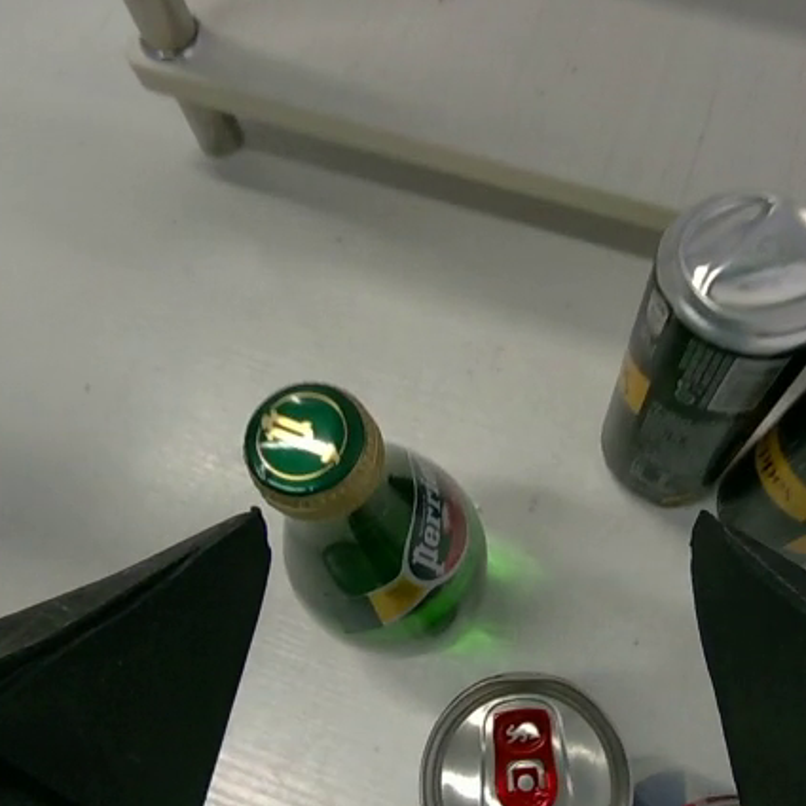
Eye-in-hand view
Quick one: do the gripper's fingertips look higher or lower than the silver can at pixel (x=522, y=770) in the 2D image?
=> higher
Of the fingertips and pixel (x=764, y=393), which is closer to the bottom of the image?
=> the fingertips
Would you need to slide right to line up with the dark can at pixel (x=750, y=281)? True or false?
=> true
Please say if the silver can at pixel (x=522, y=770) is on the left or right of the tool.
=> right
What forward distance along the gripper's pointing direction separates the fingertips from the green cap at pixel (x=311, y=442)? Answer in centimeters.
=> about 1.5 centimeters
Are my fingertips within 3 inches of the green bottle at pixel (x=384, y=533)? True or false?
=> true
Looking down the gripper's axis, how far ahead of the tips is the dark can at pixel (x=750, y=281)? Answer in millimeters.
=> about 86 millimeters
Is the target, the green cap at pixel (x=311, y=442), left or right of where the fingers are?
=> left
